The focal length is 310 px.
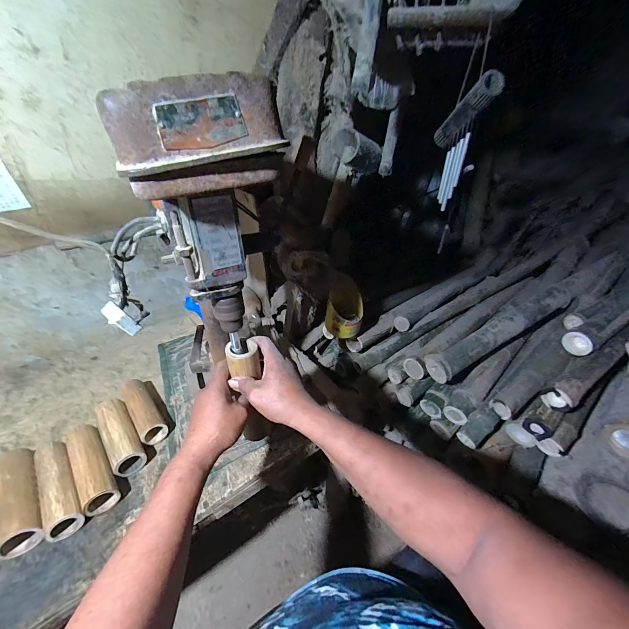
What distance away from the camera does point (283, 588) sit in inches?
34.45

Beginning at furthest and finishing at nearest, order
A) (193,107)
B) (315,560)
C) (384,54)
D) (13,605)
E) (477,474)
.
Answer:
(315,560), (477,474), (384,54), (13,605), (193,107)

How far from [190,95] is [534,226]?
2.01 meters

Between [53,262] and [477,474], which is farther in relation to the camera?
[53,262]

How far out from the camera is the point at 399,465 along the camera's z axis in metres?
0.36

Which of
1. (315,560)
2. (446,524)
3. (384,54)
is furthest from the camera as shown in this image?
(315,560)

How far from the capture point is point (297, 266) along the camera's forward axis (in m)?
0.77

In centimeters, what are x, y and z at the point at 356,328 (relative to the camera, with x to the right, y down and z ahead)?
(10.7, 3.6, 79.1)

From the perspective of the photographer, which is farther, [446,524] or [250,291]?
[250,291]

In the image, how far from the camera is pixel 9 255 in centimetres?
78.2

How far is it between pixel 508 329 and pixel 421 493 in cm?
60.7

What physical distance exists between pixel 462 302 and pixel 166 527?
1.07m

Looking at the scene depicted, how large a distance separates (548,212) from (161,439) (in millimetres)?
2040

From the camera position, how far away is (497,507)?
311 mm

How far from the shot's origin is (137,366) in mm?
863

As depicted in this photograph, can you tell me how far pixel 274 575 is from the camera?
0.90 m

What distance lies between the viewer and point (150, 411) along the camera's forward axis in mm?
672

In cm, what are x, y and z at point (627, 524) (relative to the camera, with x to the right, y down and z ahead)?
(49.2, 33.0, 48.9)

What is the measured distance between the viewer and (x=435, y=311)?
39.91 inches

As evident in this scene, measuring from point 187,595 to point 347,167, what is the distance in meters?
1.20

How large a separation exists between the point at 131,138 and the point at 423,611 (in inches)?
20.07

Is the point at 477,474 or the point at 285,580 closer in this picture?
the point at 477,474

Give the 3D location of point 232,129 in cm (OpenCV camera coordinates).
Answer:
(-7.0, -15.7, 26.4)
